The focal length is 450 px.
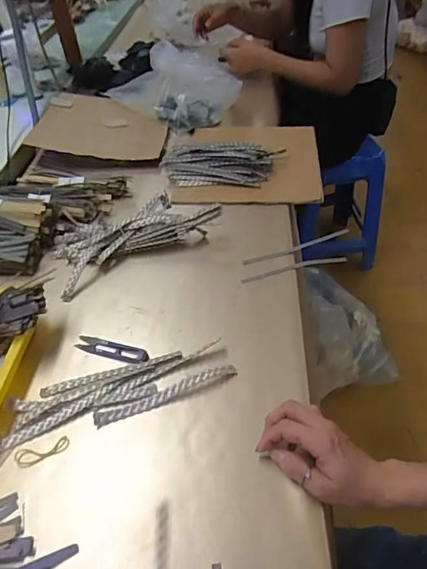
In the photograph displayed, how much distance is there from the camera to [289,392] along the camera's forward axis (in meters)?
0.531

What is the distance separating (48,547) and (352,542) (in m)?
0.322

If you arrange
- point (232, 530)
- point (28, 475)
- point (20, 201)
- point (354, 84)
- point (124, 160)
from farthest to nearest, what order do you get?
1. point (354, 84)
2. point (124, 160)
3. point (20, 201)
4. point (28, 475)
5. point (232, 530)

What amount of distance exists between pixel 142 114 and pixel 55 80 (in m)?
0.315

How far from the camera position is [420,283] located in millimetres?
1558

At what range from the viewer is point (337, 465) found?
0.420 meters

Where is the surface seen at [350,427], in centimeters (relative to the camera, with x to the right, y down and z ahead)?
(35.4, 36.9, 116.0)

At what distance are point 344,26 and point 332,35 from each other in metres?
0.031

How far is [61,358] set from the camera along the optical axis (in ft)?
1.876

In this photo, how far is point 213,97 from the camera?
97.8 cm

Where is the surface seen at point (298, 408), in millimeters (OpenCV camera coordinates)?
(87, 128, 462)

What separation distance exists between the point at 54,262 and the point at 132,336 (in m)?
0.210

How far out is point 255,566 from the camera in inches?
15.62

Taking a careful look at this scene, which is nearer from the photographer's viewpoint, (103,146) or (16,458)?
(16,458)

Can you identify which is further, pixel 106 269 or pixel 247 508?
pixel 106 269

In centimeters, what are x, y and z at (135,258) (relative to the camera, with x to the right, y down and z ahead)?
(-11.9, -4.0, 68.9)

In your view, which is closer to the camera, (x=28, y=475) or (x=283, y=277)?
(x=28, y=475)

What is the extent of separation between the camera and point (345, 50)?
3.485 feet

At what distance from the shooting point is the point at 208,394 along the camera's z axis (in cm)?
52.4

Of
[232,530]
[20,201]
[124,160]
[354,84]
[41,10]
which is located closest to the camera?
[232,530]

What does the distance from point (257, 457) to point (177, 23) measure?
1379 millimetres

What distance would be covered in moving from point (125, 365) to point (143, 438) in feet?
0.319

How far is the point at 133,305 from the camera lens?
624 millimetres
